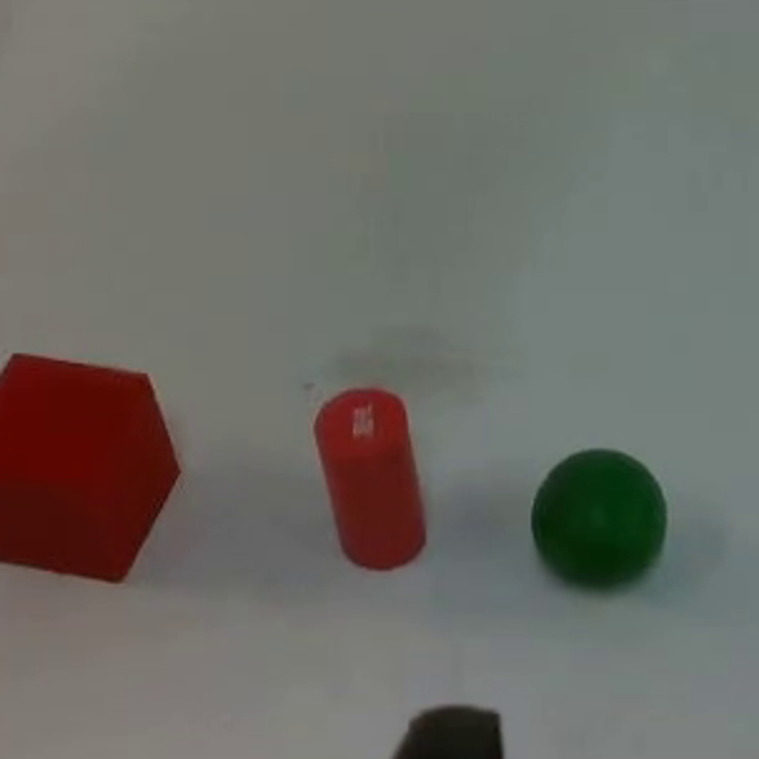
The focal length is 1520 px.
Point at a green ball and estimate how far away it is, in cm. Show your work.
Position in the image: (599, 517)
Edge pixels: (599, 449), (599, 589)
Apparent size = 589 - 449 = 140 px
Actual size ≈ 4.4 cm
Distance = focal length × actual size / apparent size = 1520 × 4.4 / 140 = 47.8 cm
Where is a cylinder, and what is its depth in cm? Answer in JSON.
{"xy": [369, 479], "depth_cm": 46.9}
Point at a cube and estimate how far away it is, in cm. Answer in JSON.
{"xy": [61, 464], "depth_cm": 47.2}
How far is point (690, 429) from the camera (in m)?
0.538
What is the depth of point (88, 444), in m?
0.477
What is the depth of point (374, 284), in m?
0.591
